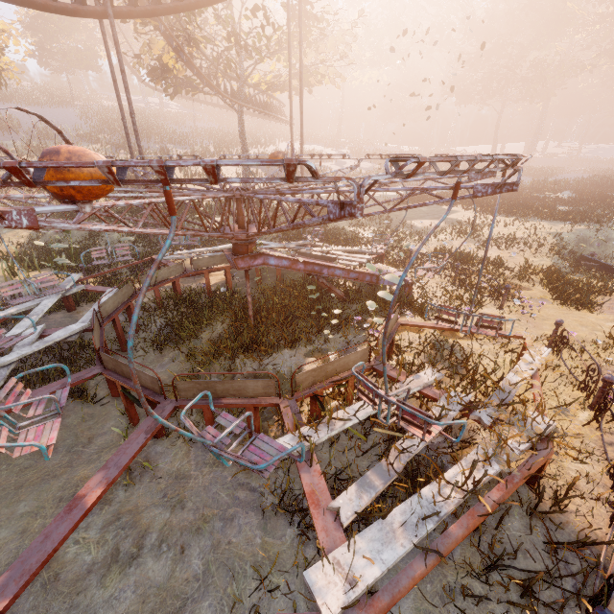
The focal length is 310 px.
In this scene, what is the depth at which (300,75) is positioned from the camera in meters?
14.1

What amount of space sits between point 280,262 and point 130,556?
572 centimetres

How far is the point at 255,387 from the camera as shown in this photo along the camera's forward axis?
4621mm

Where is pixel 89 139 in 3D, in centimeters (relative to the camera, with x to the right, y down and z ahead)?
(-2398, -1847, 3388)

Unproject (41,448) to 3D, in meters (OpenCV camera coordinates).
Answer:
(-2.66, 1.42, 3.08)

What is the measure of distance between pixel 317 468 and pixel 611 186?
41.8 m

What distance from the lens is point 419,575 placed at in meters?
2.79

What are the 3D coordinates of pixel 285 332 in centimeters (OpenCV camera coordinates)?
(-50, 59, 716)

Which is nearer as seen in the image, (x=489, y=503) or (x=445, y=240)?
(x=489, y=503)

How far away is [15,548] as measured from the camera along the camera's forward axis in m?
3.79

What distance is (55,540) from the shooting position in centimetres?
304

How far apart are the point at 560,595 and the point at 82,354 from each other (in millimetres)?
9688

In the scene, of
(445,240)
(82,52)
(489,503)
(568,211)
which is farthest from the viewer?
(82,52)

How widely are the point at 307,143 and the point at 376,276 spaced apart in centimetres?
5113

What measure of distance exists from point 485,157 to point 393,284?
6.80 meters

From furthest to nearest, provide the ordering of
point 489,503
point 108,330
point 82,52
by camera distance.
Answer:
point 82,52, point 108,330, point 489,503

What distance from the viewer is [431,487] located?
3396 mm

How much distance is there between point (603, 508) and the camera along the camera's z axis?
12.8 ft

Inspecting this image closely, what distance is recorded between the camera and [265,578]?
10.5 ft

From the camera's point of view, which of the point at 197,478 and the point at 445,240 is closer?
the point at 197,478

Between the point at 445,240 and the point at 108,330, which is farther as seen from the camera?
the point at 445,240

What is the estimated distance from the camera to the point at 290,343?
7.09 meters

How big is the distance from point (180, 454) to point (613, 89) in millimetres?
86524
